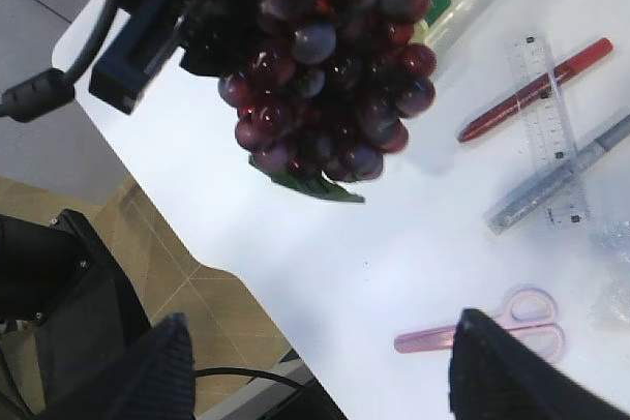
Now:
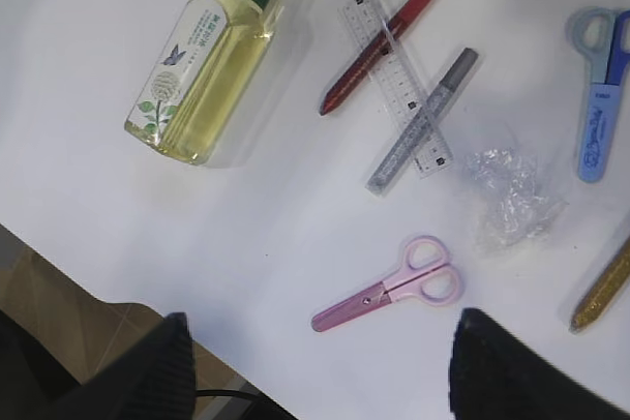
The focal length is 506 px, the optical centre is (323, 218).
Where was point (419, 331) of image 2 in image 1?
hidden
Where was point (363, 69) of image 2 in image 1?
[516, 107]
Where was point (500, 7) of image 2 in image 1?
out of view
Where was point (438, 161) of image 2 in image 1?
[572, 218]
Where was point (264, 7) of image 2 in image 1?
[430, 25]
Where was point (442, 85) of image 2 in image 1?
[596, 143]
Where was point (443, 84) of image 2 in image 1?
[598, 142]
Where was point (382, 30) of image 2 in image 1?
[546, 73]
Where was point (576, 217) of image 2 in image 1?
out of view
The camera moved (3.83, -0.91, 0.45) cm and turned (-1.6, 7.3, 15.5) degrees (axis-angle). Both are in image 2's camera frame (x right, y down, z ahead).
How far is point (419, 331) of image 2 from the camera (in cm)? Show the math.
In image 1: hidden, so can't triangulate
Estimated depth ≈ 39.1 cm
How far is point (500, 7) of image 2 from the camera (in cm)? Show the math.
In image 1: out of view, so can't triangulate
Estimated depth ≈ 39.4 cm
